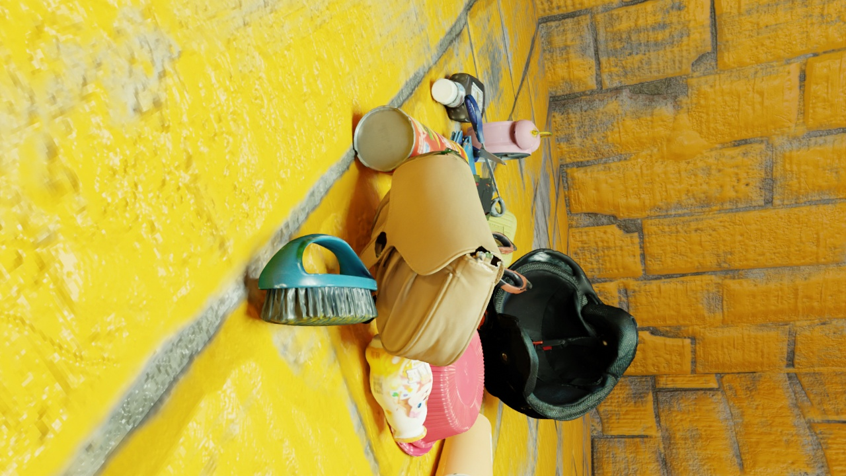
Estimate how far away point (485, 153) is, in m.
0.949
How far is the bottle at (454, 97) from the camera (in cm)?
100.1
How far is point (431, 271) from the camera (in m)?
0.526
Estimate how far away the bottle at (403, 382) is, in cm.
61.1
